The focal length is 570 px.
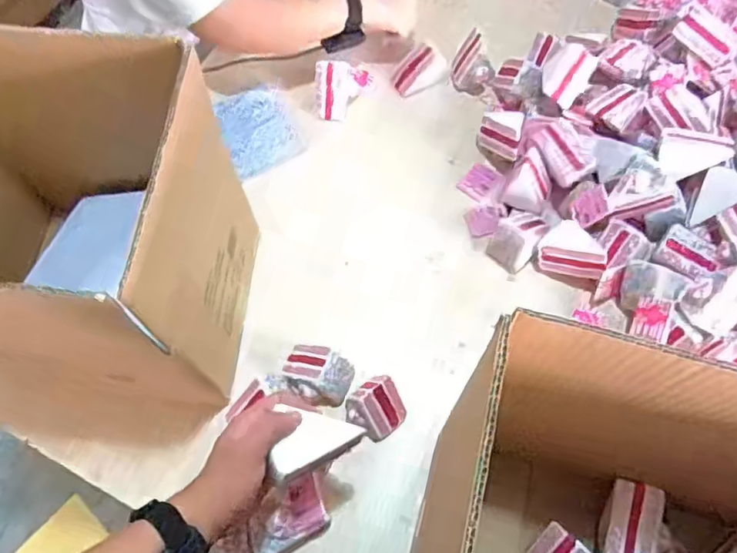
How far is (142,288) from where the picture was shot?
0.466 meters

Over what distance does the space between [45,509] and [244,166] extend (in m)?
1.035

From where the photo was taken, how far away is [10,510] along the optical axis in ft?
4.421

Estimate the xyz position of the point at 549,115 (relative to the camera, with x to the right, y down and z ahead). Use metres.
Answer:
(0.269, -0.239, 0.852)

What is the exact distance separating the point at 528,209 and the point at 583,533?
432 millimetres

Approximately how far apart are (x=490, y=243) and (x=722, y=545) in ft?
1.449

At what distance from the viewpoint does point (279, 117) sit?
0.926m

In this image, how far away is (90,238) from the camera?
29.76 inches

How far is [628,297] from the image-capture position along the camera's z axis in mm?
771

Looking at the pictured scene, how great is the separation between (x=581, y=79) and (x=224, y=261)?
1.871 feet

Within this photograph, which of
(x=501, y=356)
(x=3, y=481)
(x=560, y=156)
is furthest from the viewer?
(x=3, y=481)

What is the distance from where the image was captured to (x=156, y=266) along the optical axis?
491mm

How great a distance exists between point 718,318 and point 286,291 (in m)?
0.602

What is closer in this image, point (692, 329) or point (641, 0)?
point (692, 329)

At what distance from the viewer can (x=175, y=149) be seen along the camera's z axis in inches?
19.37

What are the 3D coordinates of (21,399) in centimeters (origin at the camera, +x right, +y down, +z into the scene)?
(-41.5, 14.7, 68.7)

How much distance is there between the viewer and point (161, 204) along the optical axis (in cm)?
47.7

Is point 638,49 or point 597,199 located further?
point 638,49

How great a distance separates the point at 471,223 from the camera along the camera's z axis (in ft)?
2.841

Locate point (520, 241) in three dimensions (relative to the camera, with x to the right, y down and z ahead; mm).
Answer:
(208, -48, 782)

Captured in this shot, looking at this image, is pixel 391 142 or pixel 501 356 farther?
pixel 391 142

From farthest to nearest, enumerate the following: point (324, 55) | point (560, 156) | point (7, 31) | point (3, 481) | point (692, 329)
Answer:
point (3, 481), point (324, 55), point (560, 156), point (692, 329), point (7, 31)

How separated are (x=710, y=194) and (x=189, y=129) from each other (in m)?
0.674
